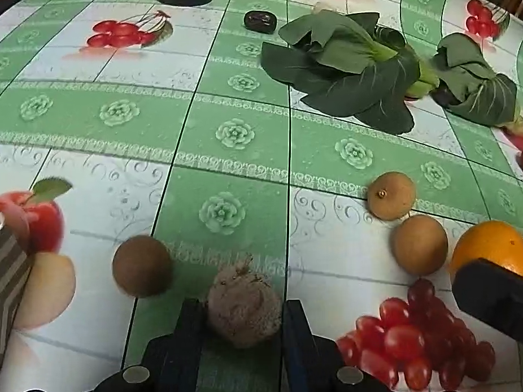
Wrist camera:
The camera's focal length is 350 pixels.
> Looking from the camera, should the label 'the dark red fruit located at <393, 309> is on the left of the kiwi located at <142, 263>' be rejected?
yes
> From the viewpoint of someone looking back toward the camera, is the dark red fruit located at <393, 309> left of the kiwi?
yes
